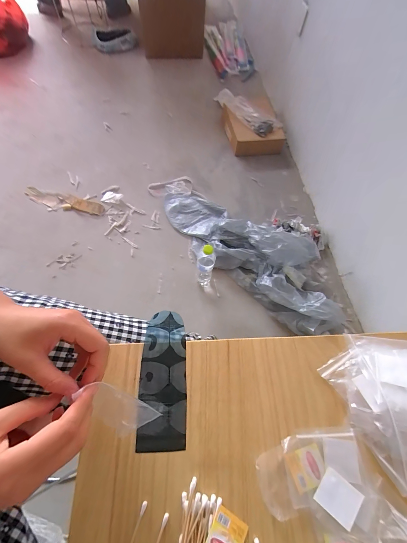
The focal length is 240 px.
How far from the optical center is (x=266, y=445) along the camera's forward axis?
0.277 metres

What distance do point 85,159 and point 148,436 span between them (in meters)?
1.362

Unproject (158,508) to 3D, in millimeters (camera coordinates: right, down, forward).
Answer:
(-50, 261, 251)

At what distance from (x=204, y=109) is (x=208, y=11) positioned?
113.4 cm

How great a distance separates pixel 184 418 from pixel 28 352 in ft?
0.630

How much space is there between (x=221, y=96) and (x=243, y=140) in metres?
0.396

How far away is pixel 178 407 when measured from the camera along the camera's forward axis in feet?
0.979

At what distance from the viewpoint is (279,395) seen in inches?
12.22

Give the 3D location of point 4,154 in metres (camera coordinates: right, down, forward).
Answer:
(-1.046, -0.611, 1.289)

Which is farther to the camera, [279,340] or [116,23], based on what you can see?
[116,23]

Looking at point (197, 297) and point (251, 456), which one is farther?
point (197, 297)

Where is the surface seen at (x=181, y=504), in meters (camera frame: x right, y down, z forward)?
(-0.024, 0.258, 0.252)

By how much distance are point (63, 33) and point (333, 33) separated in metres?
2.065

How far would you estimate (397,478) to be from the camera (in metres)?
0.252

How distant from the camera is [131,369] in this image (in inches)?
12.52

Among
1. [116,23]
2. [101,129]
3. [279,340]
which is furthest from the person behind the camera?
[116,23]

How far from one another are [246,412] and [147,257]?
80.7 cm

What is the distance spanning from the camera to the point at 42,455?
0.589ft

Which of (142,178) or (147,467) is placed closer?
(147,467)

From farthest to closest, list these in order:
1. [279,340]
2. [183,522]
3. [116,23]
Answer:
[116,23] → [279,340] → [183,522]

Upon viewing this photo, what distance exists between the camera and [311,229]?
1043mm

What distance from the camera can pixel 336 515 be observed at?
249 millimetres

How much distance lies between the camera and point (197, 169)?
4.160 feet
